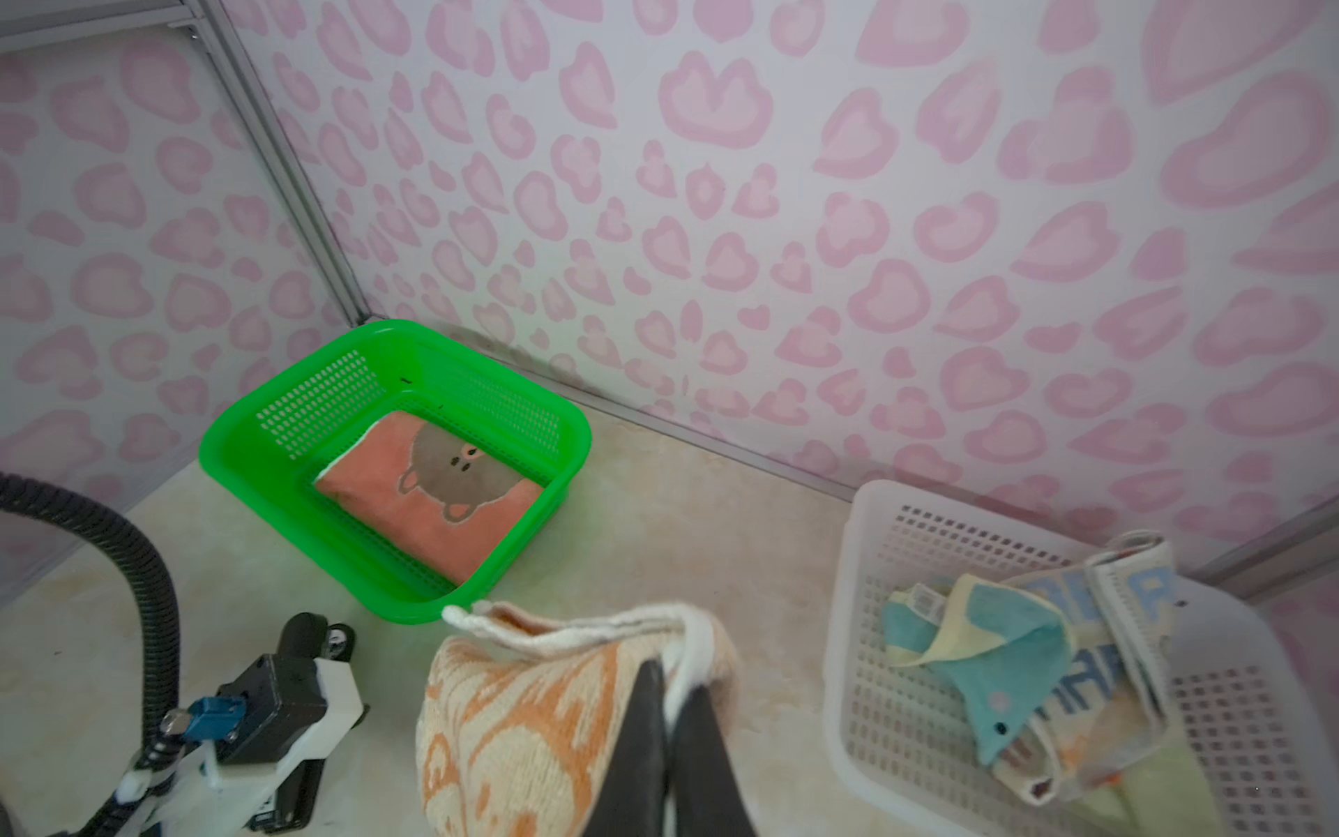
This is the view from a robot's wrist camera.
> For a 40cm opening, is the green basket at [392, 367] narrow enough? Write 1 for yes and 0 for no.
1
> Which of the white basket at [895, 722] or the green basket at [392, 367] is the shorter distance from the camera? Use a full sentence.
Looking at the white basket at [895, 722] and the green basket at [392, 367], the camera sits closer to the white basket.
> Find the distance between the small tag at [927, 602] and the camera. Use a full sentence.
The camera sees the small tag at [927, 602] at a depth of 44.3cm.
